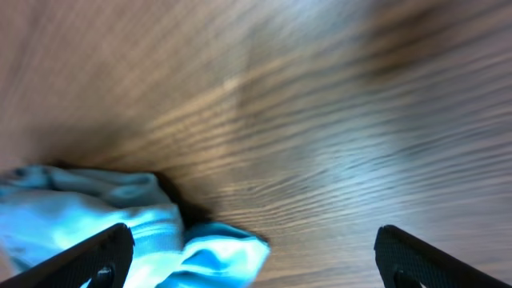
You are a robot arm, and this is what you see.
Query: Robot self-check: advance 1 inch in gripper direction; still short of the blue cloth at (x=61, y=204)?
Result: yes
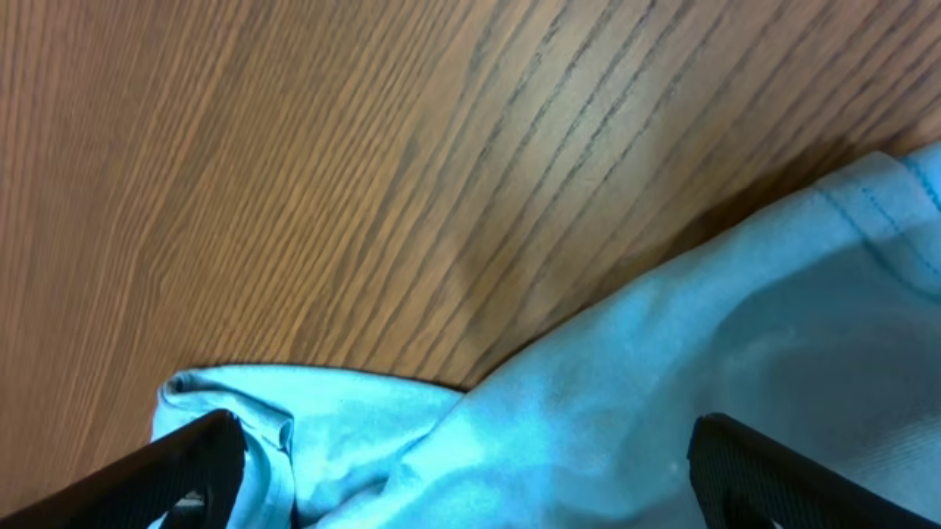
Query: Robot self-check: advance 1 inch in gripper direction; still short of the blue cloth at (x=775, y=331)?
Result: yes
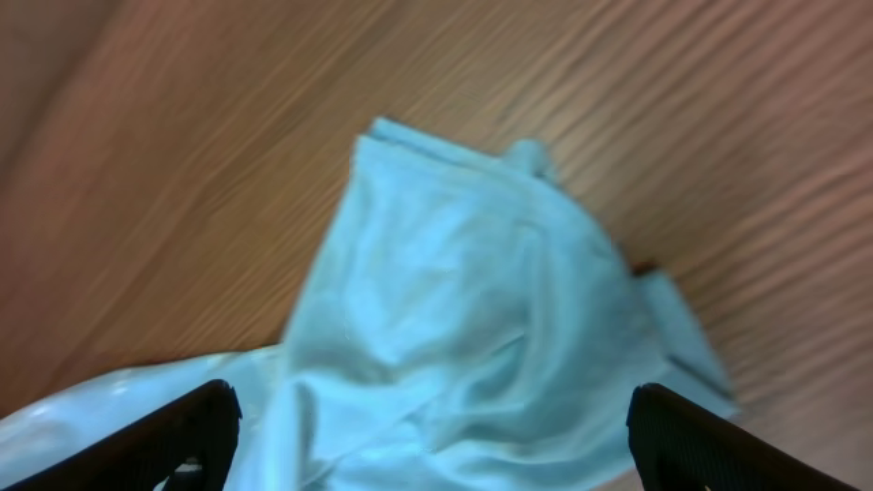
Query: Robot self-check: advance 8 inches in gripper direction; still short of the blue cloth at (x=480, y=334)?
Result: no
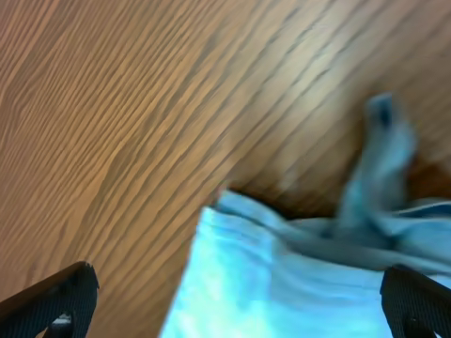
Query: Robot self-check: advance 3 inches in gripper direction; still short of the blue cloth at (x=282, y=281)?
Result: no
